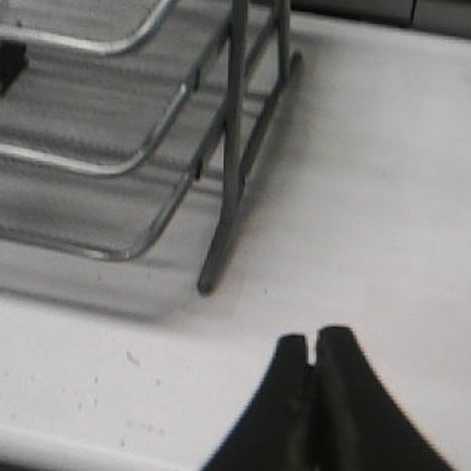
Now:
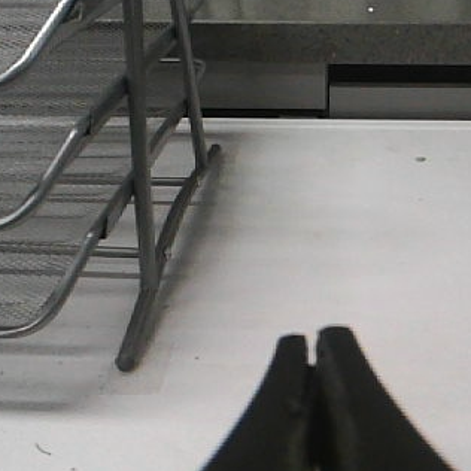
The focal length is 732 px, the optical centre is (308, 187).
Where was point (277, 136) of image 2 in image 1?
[359, 48]
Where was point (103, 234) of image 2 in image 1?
[197, 178]
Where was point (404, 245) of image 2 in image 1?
[465, 197]
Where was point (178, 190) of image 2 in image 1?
[260, 107]
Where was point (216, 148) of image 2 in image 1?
[298, 57]
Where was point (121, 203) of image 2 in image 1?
[214, 143]
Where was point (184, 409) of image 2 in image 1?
[252, 339]
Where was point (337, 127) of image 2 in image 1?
[418, 46]
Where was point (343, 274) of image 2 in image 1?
[404, 221]
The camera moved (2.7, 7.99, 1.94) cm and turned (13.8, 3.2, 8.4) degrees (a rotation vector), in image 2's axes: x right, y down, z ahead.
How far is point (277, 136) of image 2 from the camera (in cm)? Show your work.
Same point in image 1: (359, 48)
Lens distortion: small
Without the rotation = (359, 48) rotated by (-13.8, -3.2, -8.4) degrees = (310, 223)
Shift in y = 223 − 136 = 87 px
Pixels from centre = 223 − 187 = 36 px
Depth = (focal length × move down − pixels from centre × move ahead) / shift = (732 × 7.99 − 36 × 1.94) / 87 = (5848.68 − 69.84) / 87 = 5778.84 / 87 = 66.4 cm
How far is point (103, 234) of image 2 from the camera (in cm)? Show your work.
Same point in image 1: (197, 178)
Lens distortion: small
Without the rotation = (197, 178) rotated by (-13.8, -3.2, -8.4) degrees = (164, 378)
Shift in y = 378 − 234 = 144 px
Pixels from centre = 378 − 187 = 191 px
Depth = (focal length × move down − pixels from centre × move ahead) / shift = (732 × 7.99 − 191 × 1.94) / 144 = (5848.68 − 370.54) / 144 = 5478.14 / 144 = 38.0 cm
